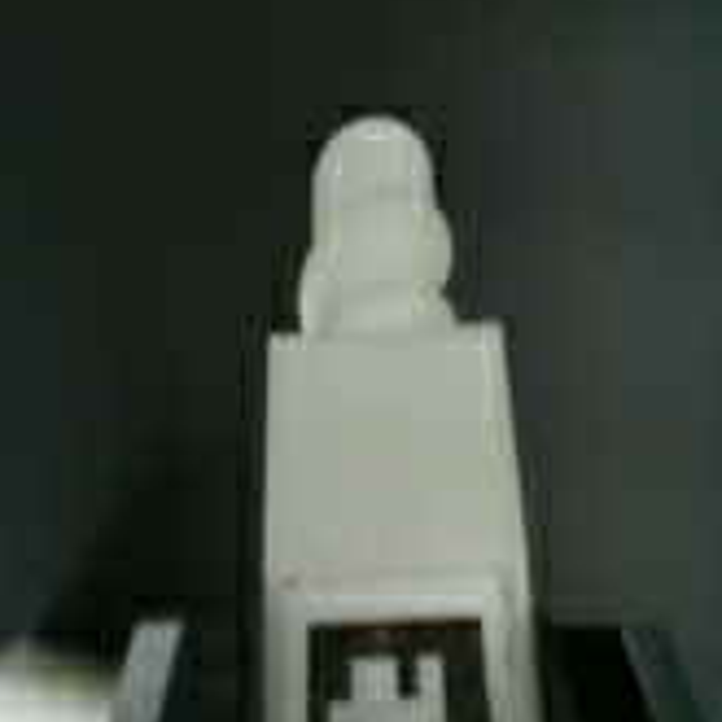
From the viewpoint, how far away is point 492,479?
8.5 cm

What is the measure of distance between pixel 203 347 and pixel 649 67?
136 mm

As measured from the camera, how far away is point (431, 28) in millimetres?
195

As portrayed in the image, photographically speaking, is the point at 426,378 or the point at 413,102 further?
the point at 413,102

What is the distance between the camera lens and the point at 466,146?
0.194 meters

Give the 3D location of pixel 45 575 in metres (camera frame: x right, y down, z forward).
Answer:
(-0.078, 0.030, 0.172)

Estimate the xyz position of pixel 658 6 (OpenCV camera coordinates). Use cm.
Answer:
(8.8, -5.9, 20.5)

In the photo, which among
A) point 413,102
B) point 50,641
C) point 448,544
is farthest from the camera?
point 413,102

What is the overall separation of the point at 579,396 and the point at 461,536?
122 mm

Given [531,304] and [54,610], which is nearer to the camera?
[54,610]

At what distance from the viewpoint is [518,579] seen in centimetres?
8.3

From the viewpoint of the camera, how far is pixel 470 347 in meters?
0.090

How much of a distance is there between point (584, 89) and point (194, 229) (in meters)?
0.113

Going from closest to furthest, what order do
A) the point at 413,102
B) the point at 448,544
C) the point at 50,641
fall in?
the point at 448,544 < the point at 50,641 < the point at 413,102

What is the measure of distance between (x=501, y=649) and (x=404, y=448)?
1.7 cm

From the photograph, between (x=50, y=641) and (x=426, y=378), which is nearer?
(x=426, y=378)

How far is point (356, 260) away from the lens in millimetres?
97

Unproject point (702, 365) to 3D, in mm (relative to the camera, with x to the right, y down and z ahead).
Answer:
(98, 1, 200)

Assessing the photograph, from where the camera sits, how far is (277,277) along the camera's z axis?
0.184 meters

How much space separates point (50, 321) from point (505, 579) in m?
0.136

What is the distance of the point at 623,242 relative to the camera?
19.9 centimetres

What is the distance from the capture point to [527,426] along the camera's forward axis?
192 millimetres

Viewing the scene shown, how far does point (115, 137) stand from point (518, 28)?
0.372 ft
